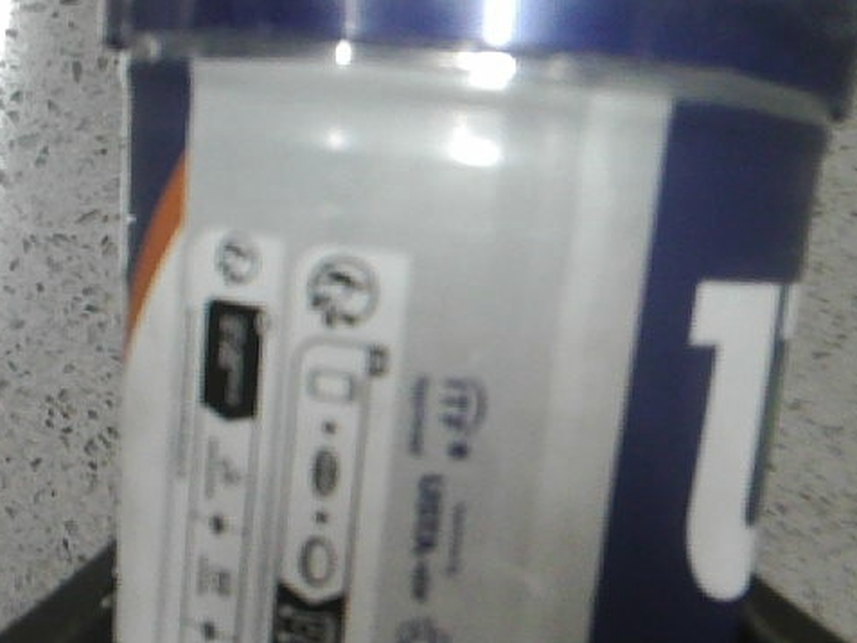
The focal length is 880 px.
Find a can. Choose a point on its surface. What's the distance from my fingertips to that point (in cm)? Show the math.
Where the fingertips would meet: at (426, 593), depth ≈ 11.7 cm
Can: at (428, 354), depth ≈ 7.1 cm
Forward = object depth - fingertip depth = 7.1 - 11.7 = -4.6 cm
Right of the fingertips ≈ -0.1 cm
Down from the fingertips ≈ -3.2 cm
Total distance = sqrt(forward^2 + right^2 + down^2) = sqrt((-4.6)^2 + (-0.1)^2 + (-3.2)^2) = 5.6 cm
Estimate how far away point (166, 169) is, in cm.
7.5
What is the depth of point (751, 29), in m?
0.070
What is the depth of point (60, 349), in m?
0.180
